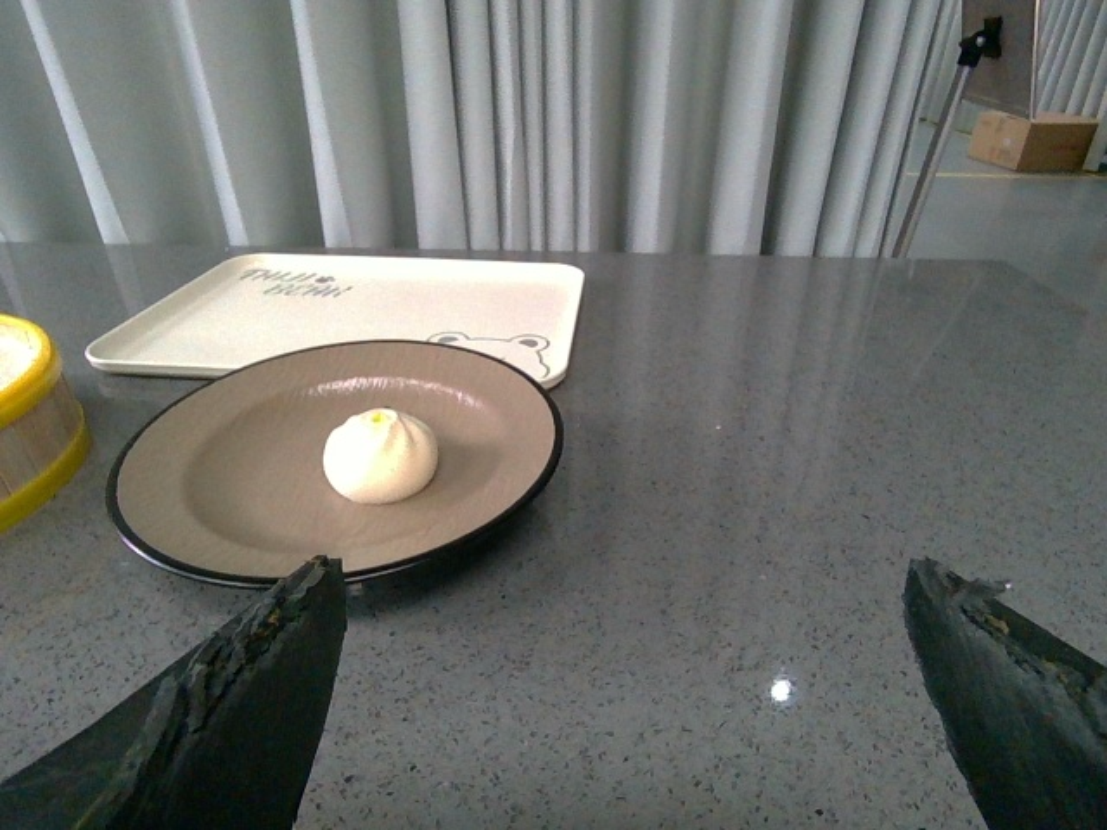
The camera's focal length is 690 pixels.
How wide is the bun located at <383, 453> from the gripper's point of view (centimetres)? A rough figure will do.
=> roughly 6 centimetres
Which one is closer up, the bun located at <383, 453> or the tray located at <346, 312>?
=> the bun
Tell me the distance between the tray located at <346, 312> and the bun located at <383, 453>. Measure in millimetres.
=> roughly 330 millimetres
